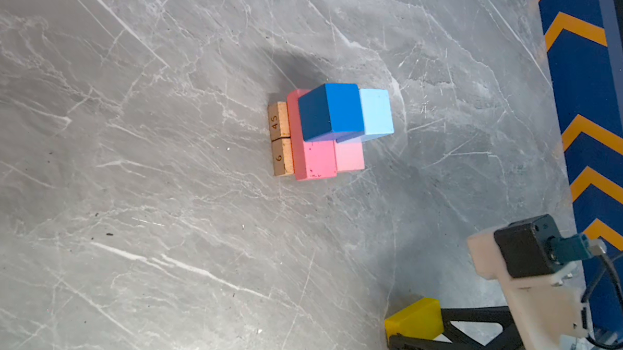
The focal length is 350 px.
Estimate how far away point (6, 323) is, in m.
0.177
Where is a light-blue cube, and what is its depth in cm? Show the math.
Location: (378, 118)
Edge pixels: (367, 88), (367, 140)
Apparent size = 140 - 88 = 52 px
True size ≈ 3.4 cm
Depth = focal length · true size / apparent size = 350 · 3.4 / 52 = 22.9 cm
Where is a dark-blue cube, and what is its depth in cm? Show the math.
Location: (329, 105)
Edge pixels: (300, 115), (361, 109)
Apparent size = √((361 - 300)² + (115 - 109)²) = 61 px
True size ≈ 4.1 cm
Depth = focal length · true size / apparent size = 350 · 4.1 / 61 = 23.5 cm
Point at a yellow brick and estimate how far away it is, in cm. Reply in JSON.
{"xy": [280, 146], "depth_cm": 25.8}
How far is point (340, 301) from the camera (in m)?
0.288
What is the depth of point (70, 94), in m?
0.201
